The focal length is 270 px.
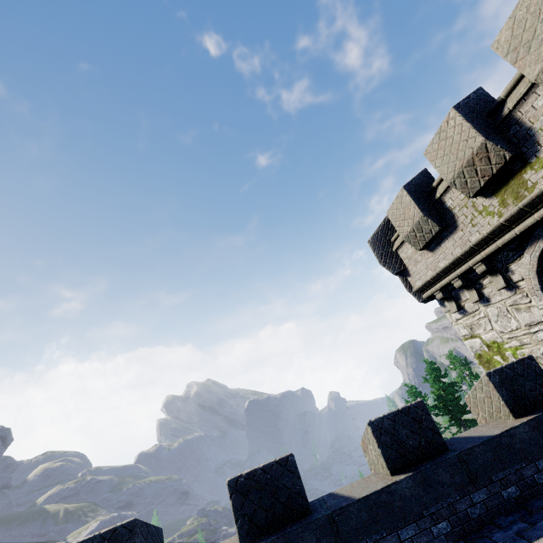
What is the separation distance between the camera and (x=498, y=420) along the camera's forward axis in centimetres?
606

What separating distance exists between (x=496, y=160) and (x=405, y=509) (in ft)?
23.6

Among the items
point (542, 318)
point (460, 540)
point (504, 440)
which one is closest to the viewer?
point (460, 540)

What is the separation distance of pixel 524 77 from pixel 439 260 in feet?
15.9

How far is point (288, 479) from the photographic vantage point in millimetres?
5137

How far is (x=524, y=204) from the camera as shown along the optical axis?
19.5 ft

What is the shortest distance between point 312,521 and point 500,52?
9.29m

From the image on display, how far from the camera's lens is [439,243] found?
28.1 ft

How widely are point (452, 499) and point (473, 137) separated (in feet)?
24.0

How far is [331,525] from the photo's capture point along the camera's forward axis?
4645 mm

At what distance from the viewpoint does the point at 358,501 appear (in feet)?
15.8

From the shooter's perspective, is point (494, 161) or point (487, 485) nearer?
point (487, 485)

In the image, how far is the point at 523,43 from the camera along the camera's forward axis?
15.9 feet

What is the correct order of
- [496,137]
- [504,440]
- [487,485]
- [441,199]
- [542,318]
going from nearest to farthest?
[487,485] → [504,440] → [496,137] → [542,318] → [441,199]

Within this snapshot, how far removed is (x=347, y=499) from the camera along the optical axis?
16.3 feet

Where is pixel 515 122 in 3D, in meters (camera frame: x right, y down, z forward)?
(5.14, -3.14, 5.72)

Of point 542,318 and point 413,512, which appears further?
point 542,318

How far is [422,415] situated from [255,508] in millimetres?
3758

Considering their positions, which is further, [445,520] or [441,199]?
[441,199]

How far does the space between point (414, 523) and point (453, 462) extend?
1278 millimetres

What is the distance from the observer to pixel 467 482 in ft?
16.3

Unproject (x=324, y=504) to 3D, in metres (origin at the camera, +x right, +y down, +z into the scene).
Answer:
(1.00, 4.40, 5.13)

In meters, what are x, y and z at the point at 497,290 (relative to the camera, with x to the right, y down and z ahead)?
(6.20, 0.52, 7.45)
